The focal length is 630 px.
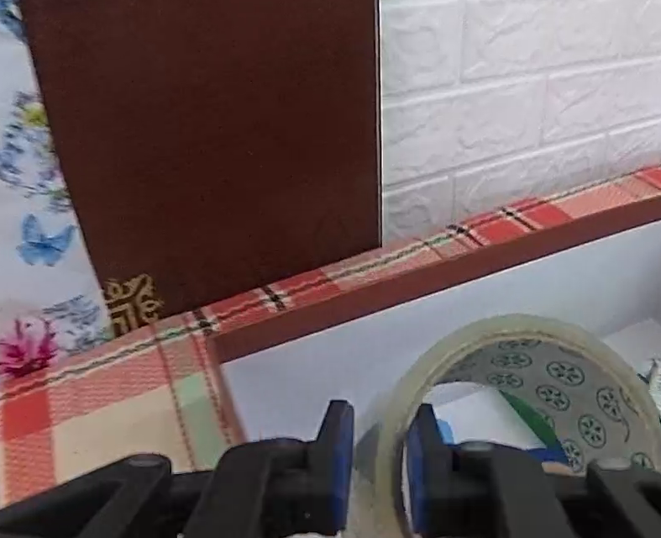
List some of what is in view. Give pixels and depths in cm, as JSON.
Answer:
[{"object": "brown board", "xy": [210, 110], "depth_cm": 35.6}]

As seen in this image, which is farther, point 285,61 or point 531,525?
point 285,61

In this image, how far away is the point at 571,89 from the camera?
1.679 feet

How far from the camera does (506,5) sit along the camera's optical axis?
0.434 m

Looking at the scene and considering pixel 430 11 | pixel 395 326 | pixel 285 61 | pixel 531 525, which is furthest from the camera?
pixel 430 11

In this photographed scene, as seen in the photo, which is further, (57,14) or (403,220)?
(403,220)

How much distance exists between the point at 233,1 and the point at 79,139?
0.115m

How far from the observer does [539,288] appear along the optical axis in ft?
1.011

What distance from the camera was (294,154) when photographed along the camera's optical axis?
397 mm

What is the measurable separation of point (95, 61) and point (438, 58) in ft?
0.801

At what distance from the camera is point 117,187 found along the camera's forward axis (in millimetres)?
353

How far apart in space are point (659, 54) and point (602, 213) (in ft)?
1.199

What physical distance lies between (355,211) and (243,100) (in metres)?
0.123

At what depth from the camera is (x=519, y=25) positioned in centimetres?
45.0

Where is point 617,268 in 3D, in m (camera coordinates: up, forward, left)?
(0.000, 0.325, -0.160)

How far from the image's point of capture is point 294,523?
0.095 metres

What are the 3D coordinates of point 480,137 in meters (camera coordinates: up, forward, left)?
(0.108, 0.495, -0.121)

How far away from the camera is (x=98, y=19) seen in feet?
0.979
